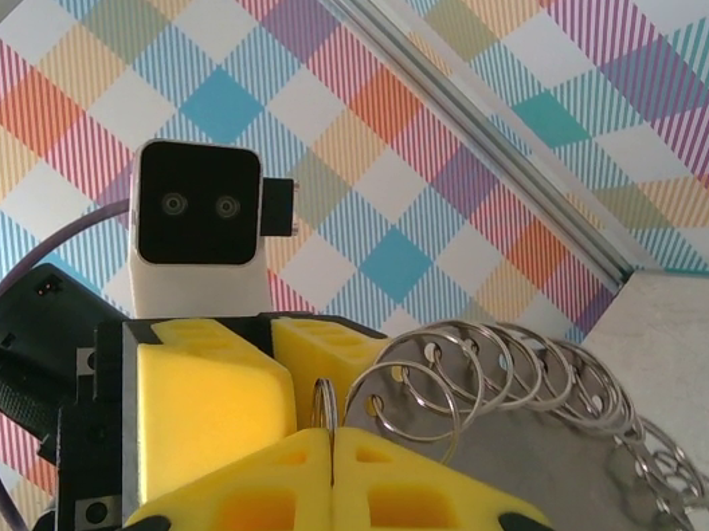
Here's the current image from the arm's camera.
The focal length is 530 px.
From the viewpoint of this photo, point (404, 146) is 0.82 m away.
The picture puts point (431, 231) at a depth of 0.84 m.
From the lens, point (498, 144) is about 0.83 m away.
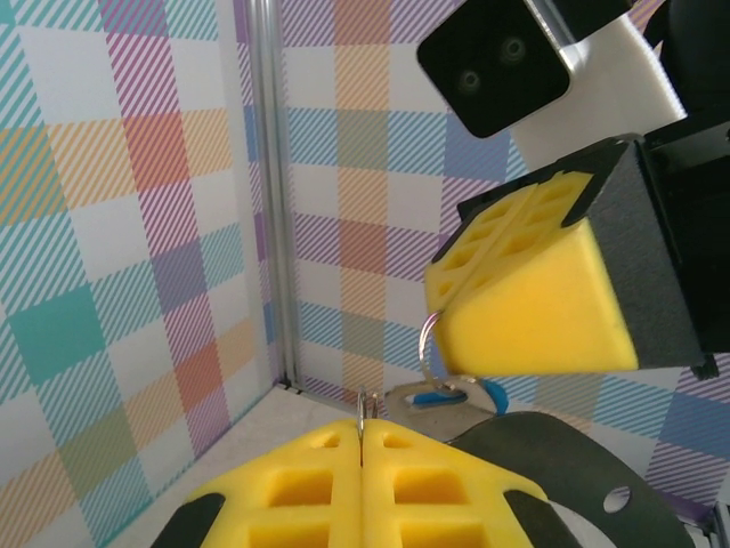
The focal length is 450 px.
From the viewpoint of this photo, point (558, 321) is 0.10 m away.
The picture puts point (49, 518) at a depth of 0.53 m.
From the lens, point (404, 288) is about 0.75 m away.
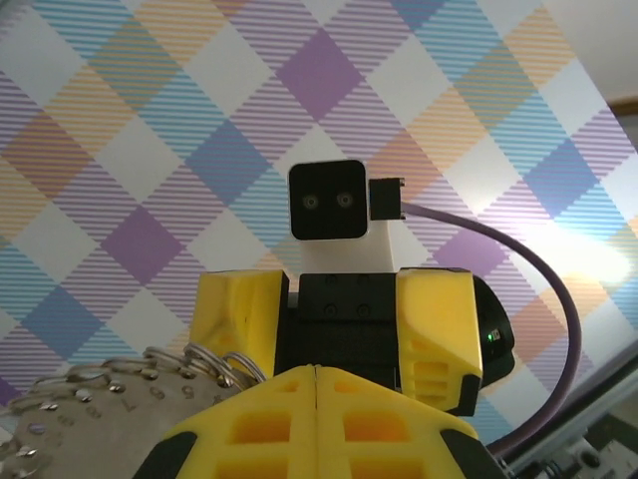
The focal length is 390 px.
From the viewpoint of this photo, point (575, 190) is 0.59 m away.
The picture puts point (273, 219) at a depth of 0.58 m.
From the lens, point (337, 315) is about 0.19 m away.
